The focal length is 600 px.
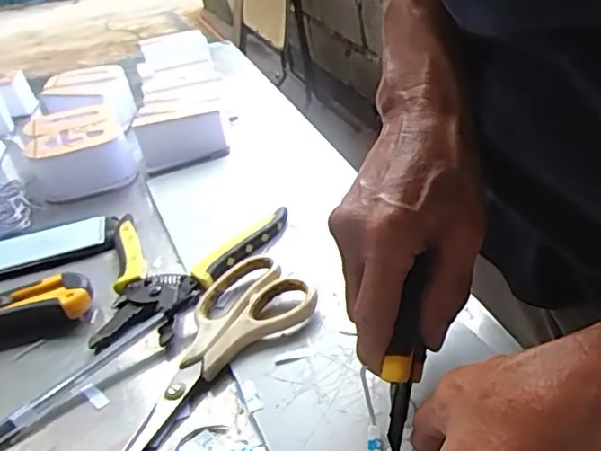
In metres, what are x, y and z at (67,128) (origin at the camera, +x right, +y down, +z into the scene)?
(-0.217, -0.093, 0.644)

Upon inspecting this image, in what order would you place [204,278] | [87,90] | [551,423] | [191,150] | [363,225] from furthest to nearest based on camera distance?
[87,90]
[191,150]
[204,278]
[363,225]
[551,423]

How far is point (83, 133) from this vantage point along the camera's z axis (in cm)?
62.9

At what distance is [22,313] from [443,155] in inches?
12.20

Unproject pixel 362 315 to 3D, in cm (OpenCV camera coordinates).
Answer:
(3.2, 4.5, 29.2)

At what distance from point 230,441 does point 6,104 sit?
608mm

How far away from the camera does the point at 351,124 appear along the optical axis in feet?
8.38

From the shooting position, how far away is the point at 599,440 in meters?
0.18

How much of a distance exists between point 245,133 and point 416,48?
440 millimetres

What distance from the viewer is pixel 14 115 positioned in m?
0.81

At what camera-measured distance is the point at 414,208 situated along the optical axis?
0.926 ft

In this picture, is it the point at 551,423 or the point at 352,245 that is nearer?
the point at 551,423

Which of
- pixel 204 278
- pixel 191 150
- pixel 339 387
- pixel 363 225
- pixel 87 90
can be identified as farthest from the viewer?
pixel 87 90

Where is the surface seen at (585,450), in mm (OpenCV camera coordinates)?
(93, 74, 179)

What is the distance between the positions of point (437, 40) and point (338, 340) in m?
0.19

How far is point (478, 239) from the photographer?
0.29 meters

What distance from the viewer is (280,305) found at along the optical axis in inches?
16.64

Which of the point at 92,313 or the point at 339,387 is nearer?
the point at 339,387

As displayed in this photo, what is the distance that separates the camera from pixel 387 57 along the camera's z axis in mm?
347

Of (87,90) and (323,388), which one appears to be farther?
(87,90)

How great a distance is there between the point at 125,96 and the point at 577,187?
0.60 meters

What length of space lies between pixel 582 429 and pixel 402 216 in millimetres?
131

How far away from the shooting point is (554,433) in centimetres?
18.3
